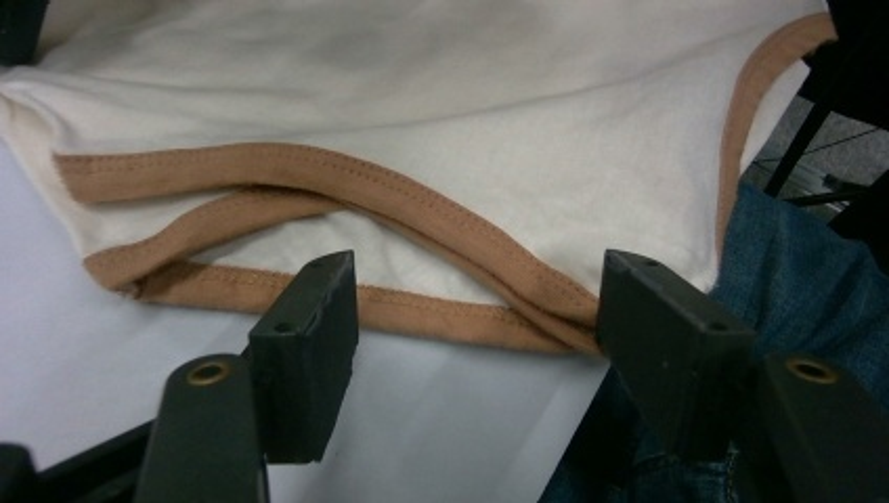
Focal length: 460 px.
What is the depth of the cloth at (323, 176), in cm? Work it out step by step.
Real size ≈ 20.4 cm
Edges: (30, 176), (734, 176)
Apparent size = 734 - 30 = 704 px
Distance from the camera = focal length * real size / apparent size = 460 * 20.4 / 704 = 13.3 cm
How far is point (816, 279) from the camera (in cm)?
21.2
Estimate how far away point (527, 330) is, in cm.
11.3
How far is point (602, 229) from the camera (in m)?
0.130
